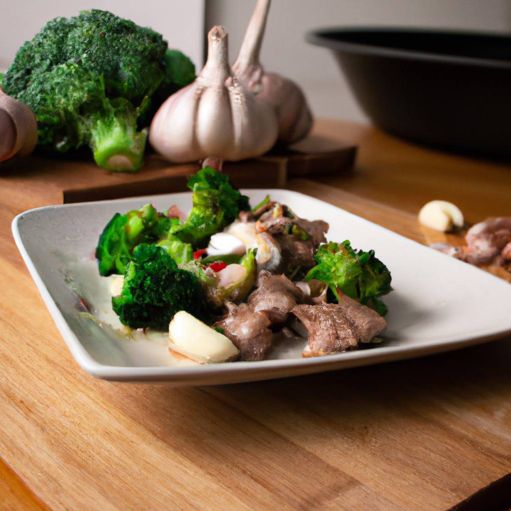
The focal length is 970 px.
What's the 3D distance the sliced garlic clove seen at (199,340) to the stir-fried dish seen at (240,277)? Use mm. No need to be exact. Digits only. 58
What's the 3D distance the broccoli floret seen at (156,291) to the cooked pork piece seen at (338,325)? Use mm. No need to be exact. Digits only. 81
64 millimetres wide hole, the broccoli floret seen at (156,291) pass or not
Reply YES or NO. YES
Give me the range from the camera to the cooked pork piece seen at (338,325). Use mm. No need to be exact. Digits only. 409
